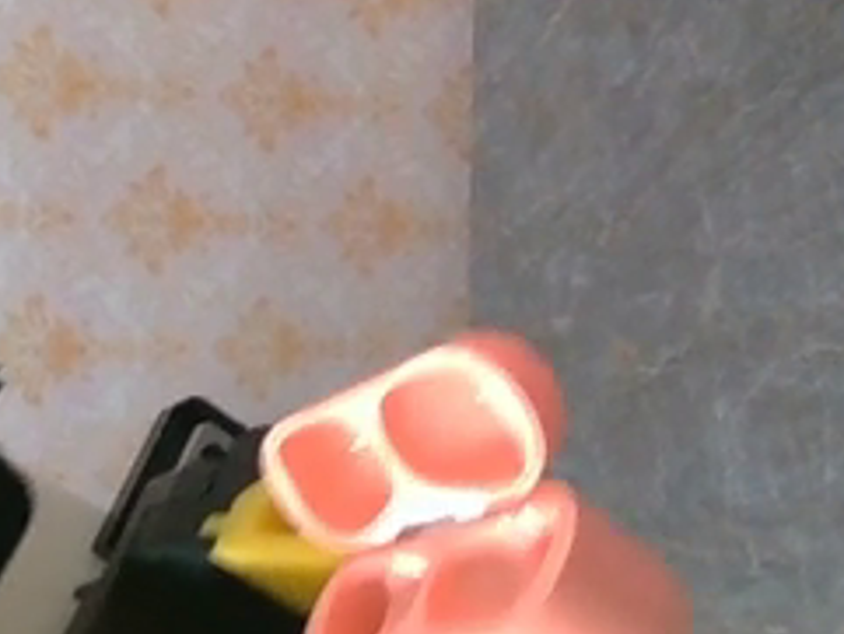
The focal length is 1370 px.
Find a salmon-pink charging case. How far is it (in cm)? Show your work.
Pixel: (439, 439)
Edge pixels: (384, 375), (453, 520)
Apparent span = sqrt((453 - 384)^2 + (520 - 375)^2) = 161 px
True span ≈ 2.2 cm
Depth = focal length * true span / apparent span = 1370 * 2.2 / 161 = 18.7 cm
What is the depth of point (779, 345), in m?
0.51
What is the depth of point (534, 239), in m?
0.69
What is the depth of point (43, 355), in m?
0.73
